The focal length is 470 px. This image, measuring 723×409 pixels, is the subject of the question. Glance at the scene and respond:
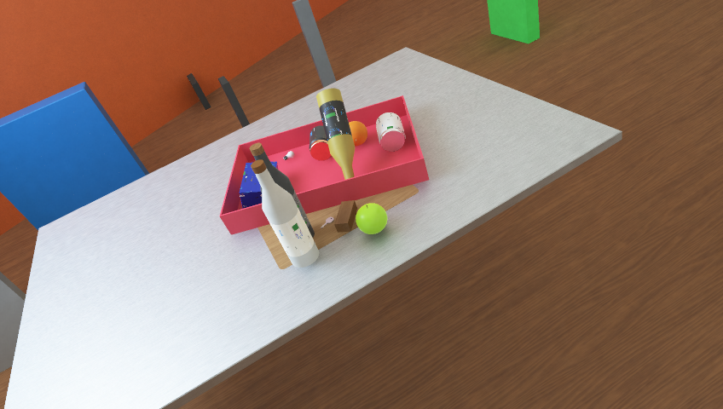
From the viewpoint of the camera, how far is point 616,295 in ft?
5.30

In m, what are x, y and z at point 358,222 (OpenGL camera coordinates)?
(-0.007, -0.046, -1.180)

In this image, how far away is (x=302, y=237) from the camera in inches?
44.95

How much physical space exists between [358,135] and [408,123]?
187 mm

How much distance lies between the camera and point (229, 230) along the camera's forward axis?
1378 mm

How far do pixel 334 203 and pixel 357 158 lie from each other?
8.95 inches

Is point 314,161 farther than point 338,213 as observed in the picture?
Yes

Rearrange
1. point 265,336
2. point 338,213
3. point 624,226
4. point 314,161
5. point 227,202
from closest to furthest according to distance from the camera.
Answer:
point 265,336, point 338,213, point 227,202, point 314,161, point 624,226

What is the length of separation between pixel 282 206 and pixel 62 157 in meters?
1.93

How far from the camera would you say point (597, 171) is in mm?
2103

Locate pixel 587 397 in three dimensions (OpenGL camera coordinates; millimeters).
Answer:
(666, -570, -1390)

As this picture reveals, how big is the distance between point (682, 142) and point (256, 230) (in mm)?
1905

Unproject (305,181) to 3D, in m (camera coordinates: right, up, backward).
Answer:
(-0.177, 0.074, -1.491)

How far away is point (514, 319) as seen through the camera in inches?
65.15

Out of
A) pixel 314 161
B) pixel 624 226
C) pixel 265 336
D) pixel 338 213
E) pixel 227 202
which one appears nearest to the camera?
pixel 265 336

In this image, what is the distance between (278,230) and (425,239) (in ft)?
1.17

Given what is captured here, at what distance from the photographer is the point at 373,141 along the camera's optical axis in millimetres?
1556

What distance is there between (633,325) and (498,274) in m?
0.48

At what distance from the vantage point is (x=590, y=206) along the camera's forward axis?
6.419 ft

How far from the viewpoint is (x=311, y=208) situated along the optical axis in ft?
4.43

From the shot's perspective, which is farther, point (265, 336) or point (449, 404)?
point (449, 404)

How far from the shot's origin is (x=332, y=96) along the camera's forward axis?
4.581 feet

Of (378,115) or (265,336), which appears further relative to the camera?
(378,115)
